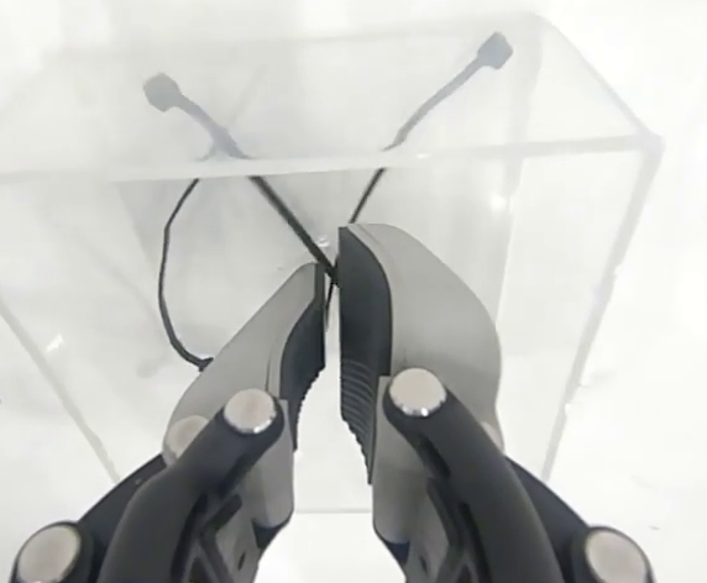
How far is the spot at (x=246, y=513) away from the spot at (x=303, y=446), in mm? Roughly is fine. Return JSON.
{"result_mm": 107}
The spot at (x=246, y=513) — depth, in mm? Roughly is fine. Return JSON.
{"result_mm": 80}
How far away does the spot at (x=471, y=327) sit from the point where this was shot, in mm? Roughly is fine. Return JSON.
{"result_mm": 92}
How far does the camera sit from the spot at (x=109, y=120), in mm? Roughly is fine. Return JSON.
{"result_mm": 105}
